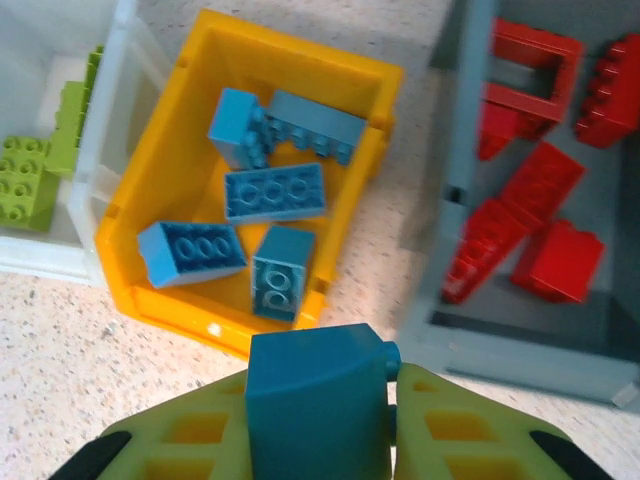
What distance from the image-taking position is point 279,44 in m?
0.21

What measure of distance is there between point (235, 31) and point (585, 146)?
0.798 feet

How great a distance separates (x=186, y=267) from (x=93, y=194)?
6.1cm

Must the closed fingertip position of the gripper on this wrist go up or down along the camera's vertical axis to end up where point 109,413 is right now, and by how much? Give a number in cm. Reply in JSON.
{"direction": "down", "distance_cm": 7.8}

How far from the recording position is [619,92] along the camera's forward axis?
0.24 meters

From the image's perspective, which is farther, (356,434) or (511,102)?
(511,102)

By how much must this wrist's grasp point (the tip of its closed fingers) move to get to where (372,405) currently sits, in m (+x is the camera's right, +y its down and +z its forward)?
(0.009, -0.002, -0.015)

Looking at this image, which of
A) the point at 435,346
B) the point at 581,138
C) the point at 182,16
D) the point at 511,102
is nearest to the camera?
the point at 435,346

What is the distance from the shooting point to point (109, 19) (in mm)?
250

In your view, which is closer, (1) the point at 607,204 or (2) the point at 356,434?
(2) the point at 356,434

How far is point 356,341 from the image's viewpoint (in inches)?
3.39

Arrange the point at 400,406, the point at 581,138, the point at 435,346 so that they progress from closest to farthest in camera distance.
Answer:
the point at 400,406 → the point at 435,346 → the point at 581,138

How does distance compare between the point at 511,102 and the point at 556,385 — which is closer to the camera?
the point at 556,385

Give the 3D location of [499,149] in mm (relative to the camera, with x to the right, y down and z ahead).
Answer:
(118, -62, 257)

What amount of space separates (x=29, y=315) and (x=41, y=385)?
4.9 cm

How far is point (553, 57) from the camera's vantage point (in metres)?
0.26

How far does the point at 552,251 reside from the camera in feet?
0.75

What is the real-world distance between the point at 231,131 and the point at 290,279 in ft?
0.30

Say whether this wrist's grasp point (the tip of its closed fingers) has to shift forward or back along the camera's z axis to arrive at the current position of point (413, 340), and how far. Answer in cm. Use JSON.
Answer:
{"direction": "forward", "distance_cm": 10.2}

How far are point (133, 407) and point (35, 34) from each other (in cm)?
26.8

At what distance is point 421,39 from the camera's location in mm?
294

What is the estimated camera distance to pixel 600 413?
24.5cm

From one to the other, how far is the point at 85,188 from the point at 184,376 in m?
0.13

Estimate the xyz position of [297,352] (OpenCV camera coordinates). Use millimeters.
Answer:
(-5, 23, 83)

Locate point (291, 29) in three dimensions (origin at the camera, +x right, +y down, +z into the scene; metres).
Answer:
(-0.023, -0.165, 0.300)

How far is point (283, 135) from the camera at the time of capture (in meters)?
0.27

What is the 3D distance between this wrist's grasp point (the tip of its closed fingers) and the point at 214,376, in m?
0.19
